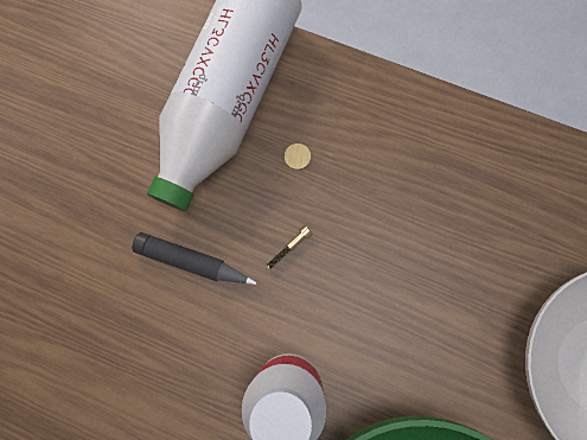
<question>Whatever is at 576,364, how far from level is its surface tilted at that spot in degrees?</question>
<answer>0</answer>
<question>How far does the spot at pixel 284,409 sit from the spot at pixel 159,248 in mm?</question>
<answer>160</answer>
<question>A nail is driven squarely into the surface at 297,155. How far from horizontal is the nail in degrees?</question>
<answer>90</answer>
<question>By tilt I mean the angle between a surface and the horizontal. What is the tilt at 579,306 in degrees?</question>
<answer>30</answer>
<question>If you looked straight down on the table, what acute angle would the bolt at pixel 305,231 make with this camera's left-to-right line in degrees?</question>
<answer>43</answer>
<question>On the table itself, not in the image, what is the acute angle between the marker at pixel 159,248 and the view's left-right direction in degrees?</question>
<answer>19</answer>
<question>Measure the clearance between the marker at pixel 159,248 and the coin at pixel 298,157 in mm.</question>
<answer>86</answer>
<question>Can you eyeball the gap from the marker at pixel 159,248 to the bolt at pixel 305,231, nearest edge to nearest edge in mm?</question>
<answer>14</answer>
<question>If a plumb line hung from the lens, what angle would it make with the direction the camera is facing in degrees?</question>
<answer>10</answer>
